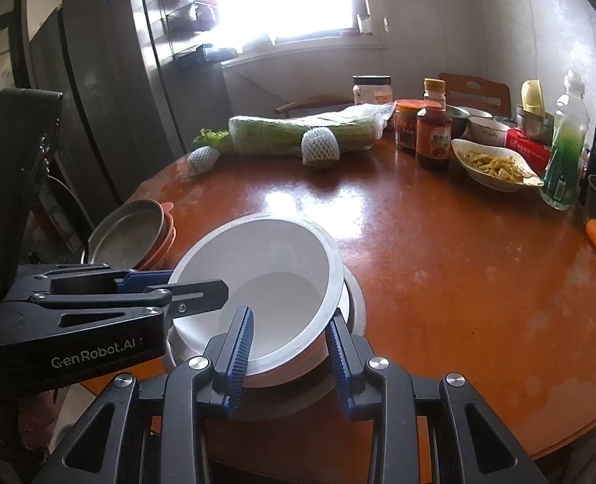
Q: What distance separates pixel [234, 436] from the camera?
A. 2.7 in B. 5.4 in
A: B. 5.4 in
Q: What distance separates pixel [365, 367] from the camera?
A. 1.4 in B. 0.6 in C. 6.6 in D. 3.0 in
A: D. 3.0 in
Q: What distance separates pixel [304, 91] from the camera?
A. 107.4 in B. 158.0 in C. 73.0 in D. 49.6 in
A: D. 49.6 in
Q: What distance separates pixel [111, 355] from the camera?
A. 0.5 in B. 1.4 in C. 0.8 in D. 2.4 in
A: D. 2.4 in
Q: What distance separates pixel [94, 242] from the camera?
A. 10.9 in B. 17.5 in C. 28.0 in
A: A. 10.9 in
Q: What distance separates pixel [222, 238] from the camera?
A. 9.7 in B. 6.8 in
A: B. 6.8 in
